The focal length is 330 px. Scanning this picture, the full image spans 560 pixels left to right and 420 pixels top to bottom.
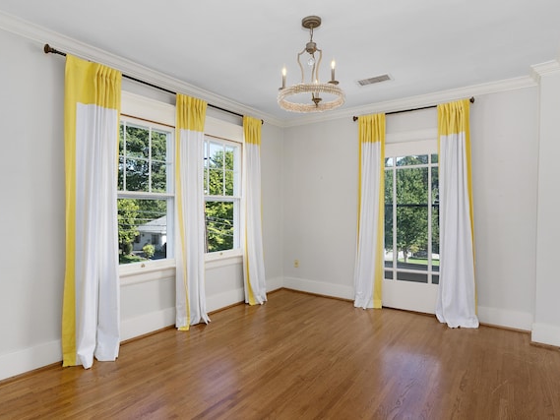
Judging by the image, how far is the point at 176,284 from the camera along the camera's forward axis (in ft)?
12.7

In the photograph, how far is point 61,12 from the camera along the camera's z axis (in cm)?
255

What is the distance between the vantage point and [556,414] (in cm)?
234

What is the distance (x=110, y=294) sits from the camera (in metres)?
3.10

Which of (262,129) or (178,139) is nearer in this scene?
(178,139)

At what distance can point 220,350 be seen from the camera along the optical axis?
3261 mm

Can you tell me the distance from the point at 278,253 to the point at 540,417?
3.96 m

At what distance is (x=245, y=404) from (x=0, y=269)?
2.18 m

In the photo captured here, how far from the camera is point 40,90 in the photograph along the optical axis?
2811 mm

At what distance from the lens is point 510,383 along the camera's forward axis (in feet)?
9.02

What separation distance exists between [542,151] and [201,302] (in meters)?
4.10

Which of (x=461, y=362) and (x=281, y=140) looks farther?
(x=281, y=140)

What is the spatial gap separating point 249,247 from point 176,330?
1536mm

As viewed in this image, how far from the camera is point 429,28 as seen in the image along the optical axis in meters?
2.84

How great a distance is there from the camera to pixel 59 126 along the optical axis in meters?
2.91

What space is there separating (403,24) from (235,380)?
3.20 metres

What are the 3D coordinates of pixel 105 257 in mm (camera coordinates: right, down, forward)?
(-1640, 445, 3089)

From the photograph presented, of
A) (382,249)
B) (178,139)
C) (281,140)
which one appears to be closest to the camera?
(178,139)

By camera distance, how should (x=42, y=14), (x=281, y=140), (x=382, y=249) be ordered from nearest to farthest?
(x=42, y=14) → (x=382, y=249) → (x=281, y=140)

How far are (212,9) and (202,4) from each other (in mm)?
86

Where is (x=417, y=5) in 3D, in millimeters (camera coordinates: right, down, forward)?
(1015, -1511, 2508)

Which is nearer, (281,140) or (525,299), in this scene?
(525,299)

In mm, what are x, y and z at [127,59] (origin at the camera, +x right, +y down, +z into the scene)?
(-1557, -1533, 3356)
